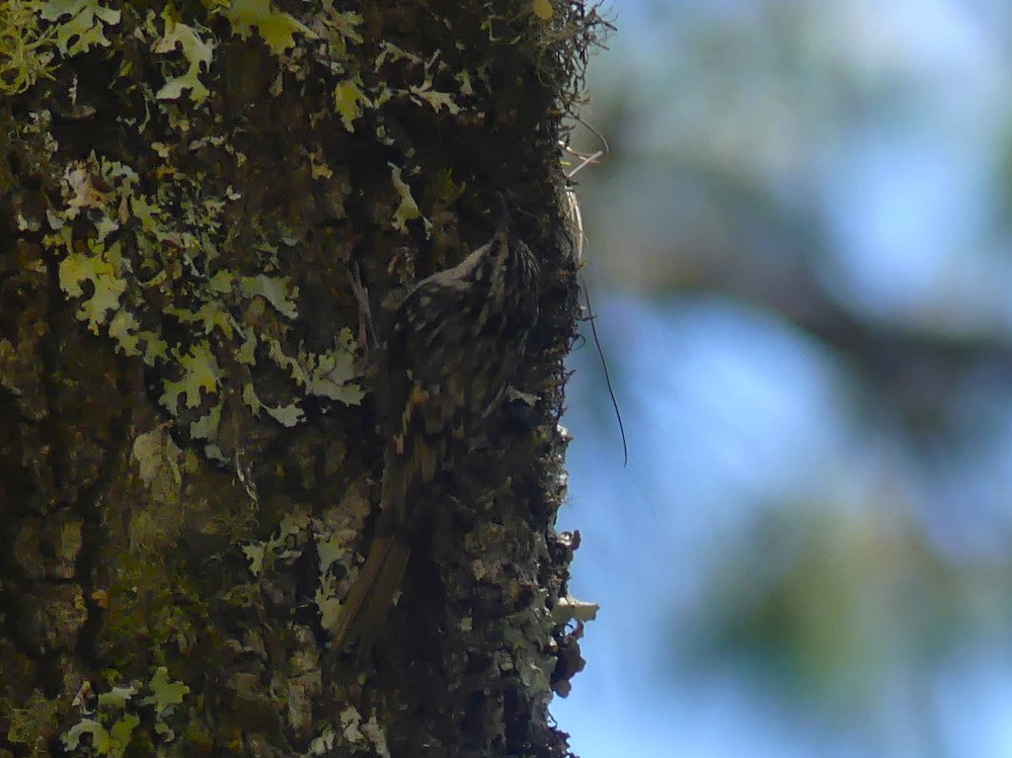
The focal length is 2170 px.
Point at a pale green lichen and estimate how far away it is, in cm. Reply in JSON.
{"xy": [0, 0], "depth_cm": 52.4}
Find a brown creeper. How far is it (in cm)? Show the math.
Location: (440, 401)
Endpoints: (334, 656), (506, 222)
Apparent span = √((506 - 334)² + (656 - 222)²) = 467 px
True span ≈ 12.5 cm
Depth = focal length · true span / apparent span = 2170 · 12.5 / 467 = 58.1 cm
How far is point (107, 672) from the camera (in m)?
0.52
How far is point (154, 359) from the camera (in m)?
0.54
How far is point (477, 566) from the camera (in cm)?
58.4
